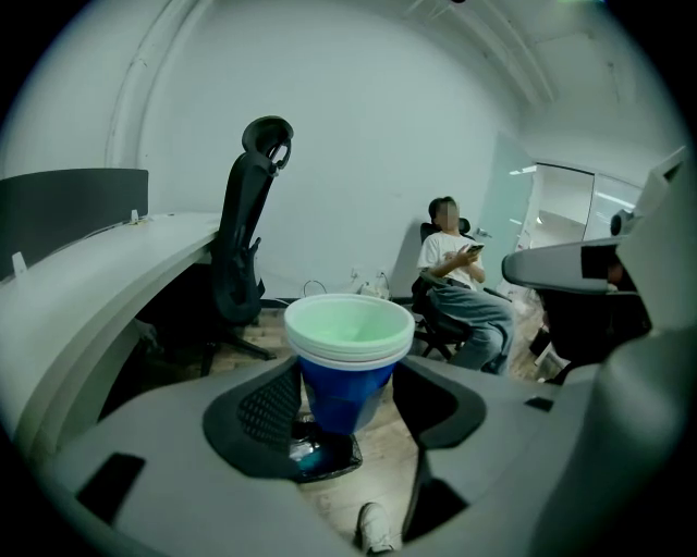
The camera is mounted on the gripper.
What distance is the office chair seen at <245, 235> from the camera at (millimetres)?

Roughly 726 millimetres.

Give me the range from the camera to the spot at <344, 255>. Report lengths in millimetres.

Roughly 1316 millimetres.

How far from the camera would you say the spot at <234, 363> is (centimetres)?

Roughly 78.1 centimetres.

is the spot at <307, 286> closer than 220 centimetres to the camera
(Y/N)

Y.

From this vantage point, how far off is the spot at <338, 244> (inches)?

Roughly 49.2 inches.

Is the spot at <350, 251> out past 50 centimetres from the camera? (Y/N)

Y.

